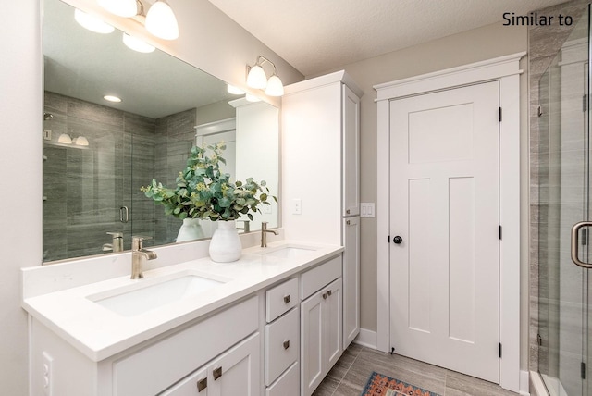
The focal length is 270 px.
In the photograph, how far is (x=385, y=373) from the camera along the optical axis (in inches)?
75.1

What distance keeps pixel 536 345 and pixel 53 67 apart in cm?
292

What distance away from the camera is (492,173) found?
184cm

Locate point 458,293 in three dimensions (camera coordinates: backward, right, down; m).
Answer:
(-1.94, 1.17, 0.69)

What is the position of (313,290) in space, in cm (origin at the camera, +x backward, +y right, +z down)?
(-159, 10, 55)

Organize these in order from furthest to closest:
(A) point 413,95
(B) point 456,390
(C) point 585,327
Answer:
(A) point 413,95 > (B) point 456,390 > (C) point 585,327

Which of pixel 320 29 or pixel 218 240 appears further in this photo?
pixel 320 29

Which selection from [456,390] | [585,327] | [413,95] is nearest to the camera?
[585,327]

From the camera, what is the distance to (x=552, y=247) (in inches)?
61.9

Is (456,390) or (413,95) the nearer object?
(456,390)

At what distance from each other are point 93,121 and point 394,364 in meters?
2.41

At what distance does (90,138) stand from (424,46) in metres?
2.28

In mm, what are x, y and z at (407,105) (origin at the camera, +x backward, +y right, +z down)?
(-2123, 880, -734)

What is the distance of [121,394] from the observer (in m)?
0.69

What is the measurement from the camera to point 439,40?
2.02 m

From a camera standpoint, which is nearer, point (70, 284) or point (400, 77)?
point (70, 284)

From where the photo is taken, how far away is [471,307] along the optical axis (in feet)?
6.23

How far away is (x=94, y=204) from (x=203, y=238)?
1.89 feet

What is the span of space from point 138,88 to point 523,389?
2.87 m

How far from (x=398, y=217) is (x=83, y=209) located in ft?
6.57

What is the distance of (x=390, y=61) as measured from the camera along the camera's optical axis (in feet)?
7.23

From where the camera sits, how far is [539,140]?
1.70 m

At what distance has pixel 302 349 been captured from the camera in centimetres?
148
